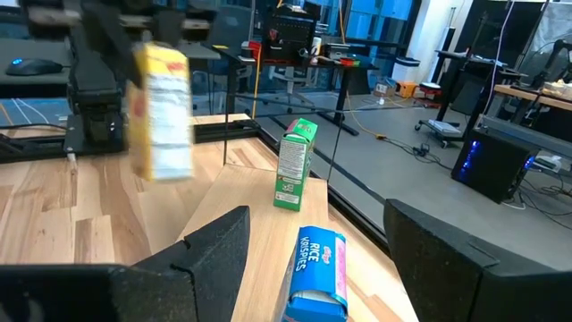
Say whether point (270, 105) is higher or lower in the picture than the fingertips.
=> Higher
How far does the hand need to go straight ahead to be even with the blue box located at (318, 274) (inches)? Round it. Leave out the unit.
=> 2
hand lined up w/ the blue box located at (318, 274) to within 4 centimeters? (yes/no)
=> No
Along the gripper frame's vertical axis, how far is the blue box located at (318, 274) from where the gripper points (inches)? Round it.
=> 3 down
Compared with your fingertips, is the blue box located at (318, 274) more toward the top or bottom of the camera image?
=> Bottom
